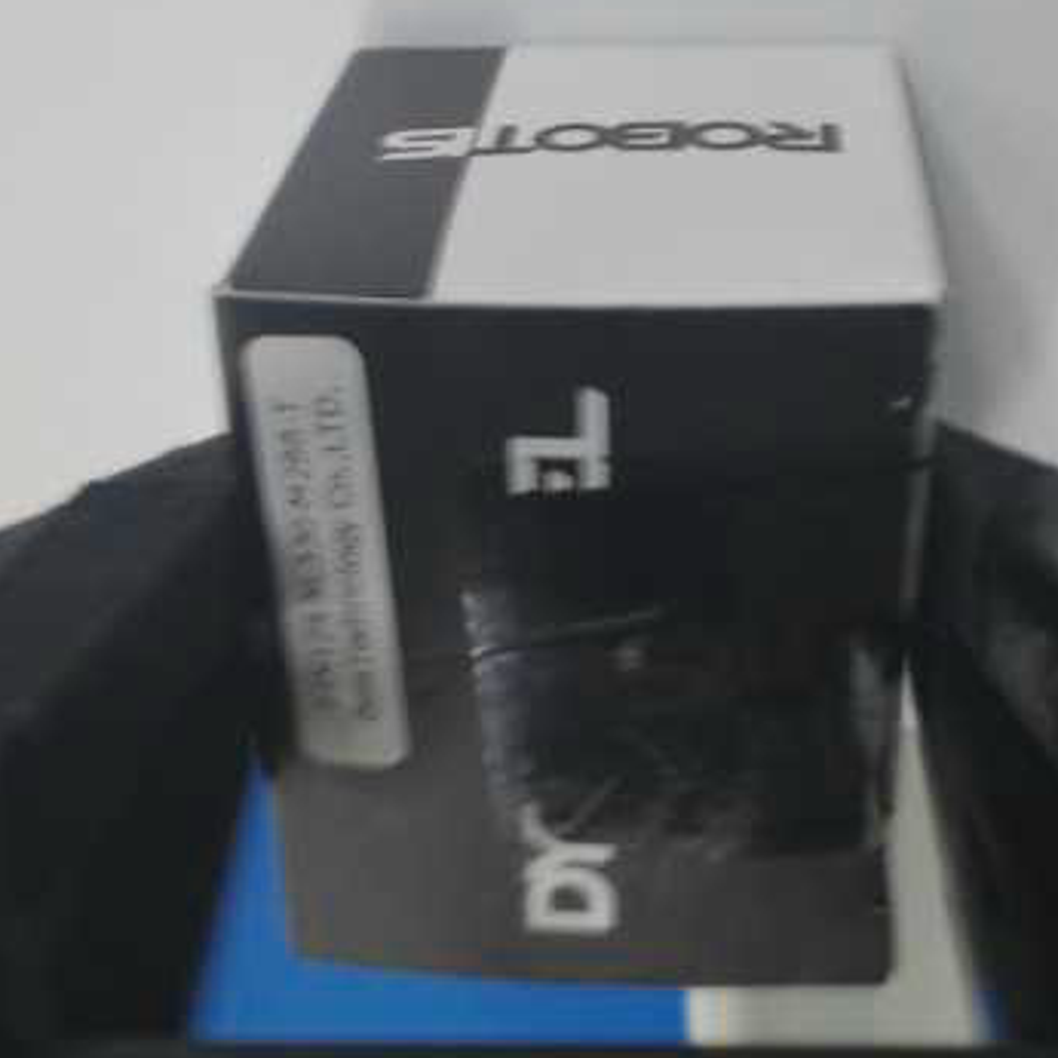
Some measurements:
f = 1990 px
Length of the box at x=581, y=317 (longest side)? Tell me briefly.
Somewhere around 7.6 centimeters.
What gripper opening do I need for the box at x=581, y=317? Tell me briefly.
Around 4.4 centimeters across.
